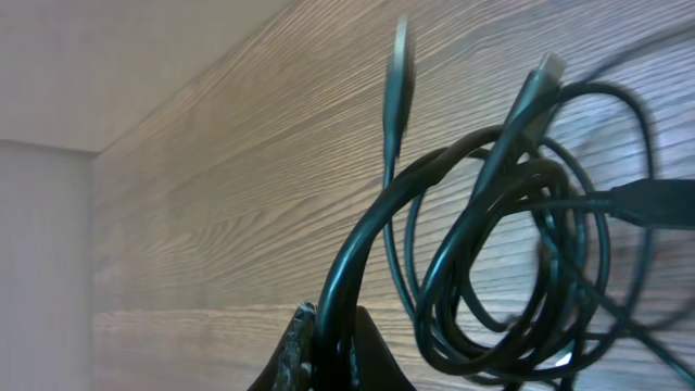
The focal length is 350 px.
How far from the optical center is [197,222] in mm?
562

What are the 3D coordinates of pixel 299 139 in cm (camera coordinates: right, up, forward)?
(-5.5, 6.6, 42.8)

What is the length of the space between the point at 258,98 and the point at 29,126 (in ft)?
1.822

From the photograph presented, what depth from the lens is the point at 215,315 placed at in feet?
1.685

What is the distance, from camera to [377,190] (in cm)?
35.5

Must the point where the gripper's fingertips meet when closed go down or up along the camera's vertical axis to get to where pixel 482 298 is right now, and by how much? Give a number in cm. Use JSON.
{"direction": "down", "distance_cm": 5.0}

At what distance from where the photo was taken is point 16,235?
765mm

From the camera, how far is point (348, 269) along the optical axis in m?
0.081

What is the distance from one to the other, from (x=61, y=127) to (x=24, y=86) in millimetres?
171

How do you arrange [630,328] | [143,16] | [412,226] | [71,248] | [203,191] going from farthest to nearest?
[71,248], [203,191], [143,16], [412,226], [630,328]

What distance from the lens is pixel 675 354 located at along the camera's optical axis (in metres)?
0.214

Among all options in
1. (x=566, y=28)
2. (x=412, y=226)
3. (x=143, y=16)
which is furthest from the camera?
(x=143, y=16)

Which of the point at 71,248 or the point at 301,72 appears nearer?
the point at 301,72

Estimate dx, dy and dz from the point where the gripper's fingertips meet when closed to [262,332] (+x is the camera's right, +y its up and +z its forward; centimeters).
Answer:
(-10.5, -14.3, 35.4)

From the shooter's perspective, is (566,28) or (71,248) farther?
(71,248)

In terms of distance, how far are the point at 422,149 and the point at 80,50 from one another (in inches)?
19.91

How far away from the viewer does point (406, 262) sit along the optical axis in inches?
12.70

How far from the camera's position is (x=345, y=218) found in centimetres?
37.6

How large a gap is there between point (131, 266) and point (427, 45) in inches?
27.20

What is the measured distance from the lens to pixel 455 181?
0.305 metres

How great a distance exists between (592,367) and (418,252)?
0.483 ft

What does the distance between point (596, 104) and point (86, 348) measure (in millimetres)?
1061

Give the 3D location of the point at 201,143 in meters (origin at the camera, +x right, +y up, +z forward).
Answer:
(-0.231, 0.080, 0.567)

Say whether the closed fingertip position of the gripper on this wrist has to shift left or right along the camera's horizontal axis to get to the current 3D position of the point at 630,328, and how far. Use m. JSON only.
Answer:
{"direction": "right", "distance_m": 0.187}

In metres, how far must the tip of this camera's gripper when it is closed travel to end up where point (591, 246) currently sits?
0.221

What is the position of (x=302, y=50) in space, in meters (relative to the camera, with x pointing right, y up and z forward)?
(-0.052, 0.177, 0.435)

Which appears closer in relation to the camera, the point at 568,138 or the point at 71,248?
the point at 568,138
